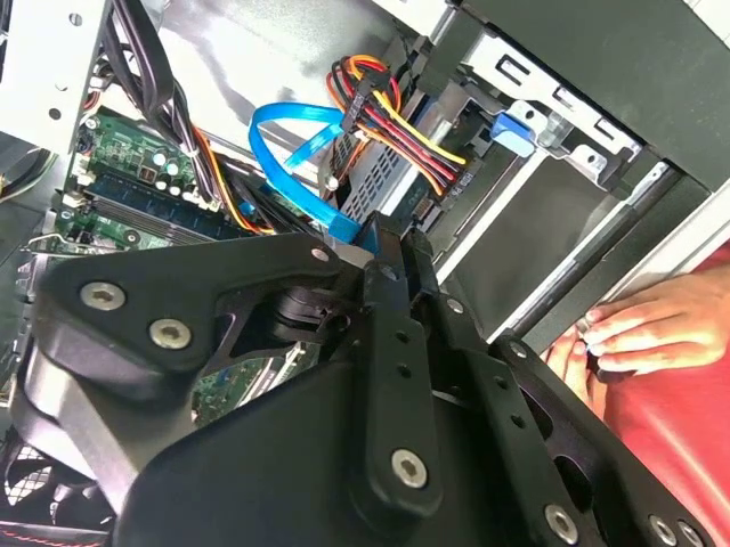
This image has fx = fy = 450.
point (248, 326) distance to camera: 0.108m
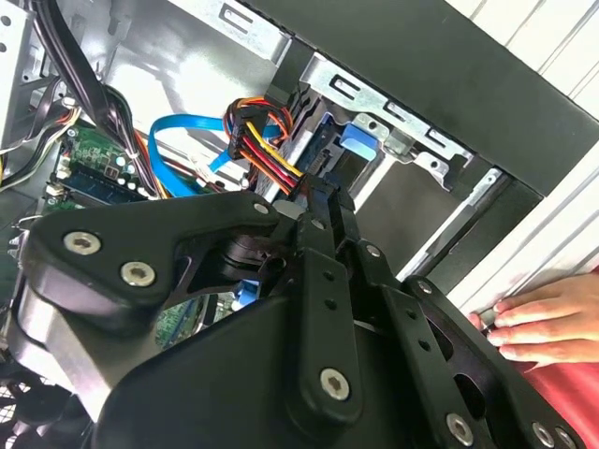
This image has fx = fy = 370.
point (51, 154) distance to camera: 0.318m
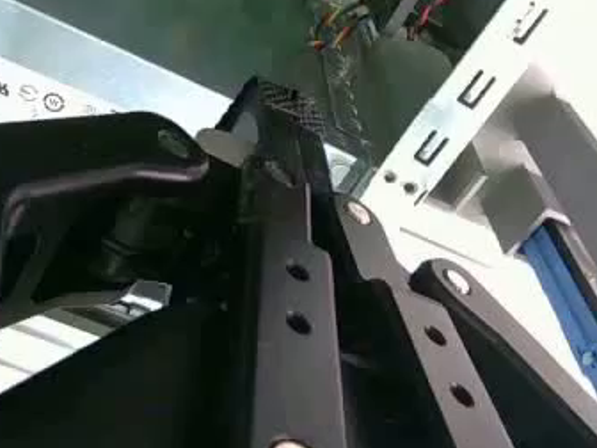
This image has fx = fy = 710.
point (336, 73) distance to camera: 0.275m
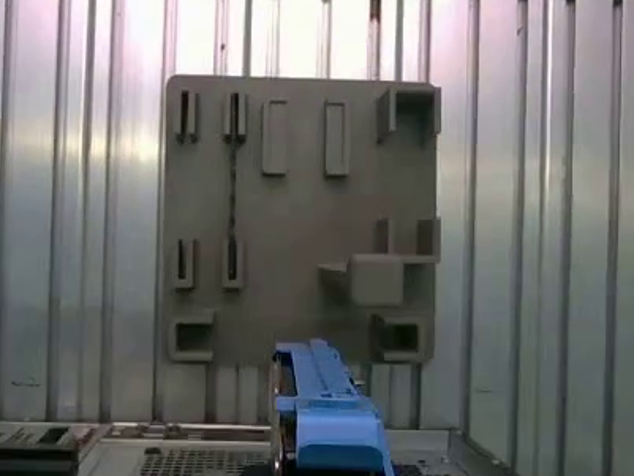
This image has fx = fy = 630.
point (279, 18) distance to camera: 0.493m
